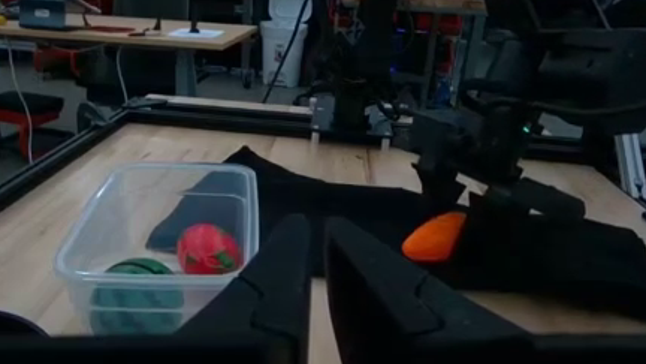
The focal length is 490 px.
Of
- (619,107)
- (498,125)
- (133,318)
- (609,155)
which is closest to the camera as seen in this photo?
(133,318)

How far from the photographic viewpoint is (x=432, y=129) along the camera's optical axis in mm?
435

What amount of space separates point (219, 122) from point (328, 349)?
0.511m

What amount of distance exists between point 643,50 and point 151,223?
43.0cm

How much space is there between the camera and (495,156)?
422 millimetres

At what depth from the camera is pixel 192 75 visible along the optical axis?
2573mm

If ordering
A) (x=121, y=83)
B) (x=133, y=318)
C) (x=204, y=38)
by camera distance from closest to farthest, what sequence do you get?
(x=133, y=318) < (x=204, y=38) < (x=121, y=83)

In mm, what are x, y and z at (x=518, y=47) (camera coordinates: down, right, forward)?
(-114, 163, 419)

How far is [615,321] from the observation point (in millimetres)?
424

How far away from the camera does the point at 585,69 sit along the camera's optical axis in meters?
0.376

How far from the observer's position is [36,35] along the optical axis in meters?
1.995

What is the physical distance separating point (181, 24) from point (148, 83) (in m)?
0.371

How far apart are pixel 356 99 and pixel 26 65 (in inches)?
155.92

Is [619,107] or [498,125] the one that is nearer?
[619,107]

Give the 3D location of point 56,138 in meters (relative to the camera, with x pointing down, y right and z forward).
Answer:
(-0.245, -1.523, 2.606)

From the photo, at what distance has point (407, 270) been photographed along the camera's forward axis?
0.258 ft

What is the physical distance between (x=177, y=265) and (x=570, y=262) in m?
0.350

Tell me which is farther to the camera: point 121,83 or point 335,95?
point 121,83

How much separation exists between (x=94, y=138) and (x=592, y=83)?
0.625 meters

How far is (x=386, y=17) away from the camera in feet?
2.189

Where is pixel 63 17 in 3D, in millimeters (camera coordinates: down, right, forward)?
(-746, -1177, 2048)

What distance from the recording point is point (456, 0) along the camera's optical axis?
8.012ft

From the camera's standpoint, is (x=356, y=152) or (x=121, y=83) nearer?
(x=356, y=152)
